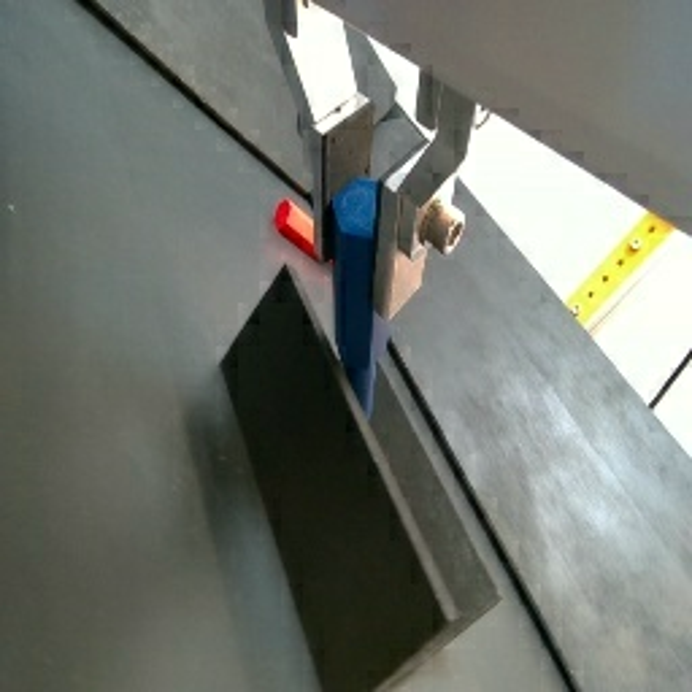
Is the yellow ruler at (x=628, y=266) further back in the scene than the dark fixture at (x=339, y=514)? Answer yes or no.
Yes
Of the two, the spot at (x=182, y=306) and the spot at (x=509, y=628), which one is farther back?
spot at (x=509, y=628)
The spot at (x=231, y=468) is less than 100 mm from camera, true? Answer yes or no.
No
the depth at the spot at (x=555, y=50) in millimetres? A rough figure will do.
59
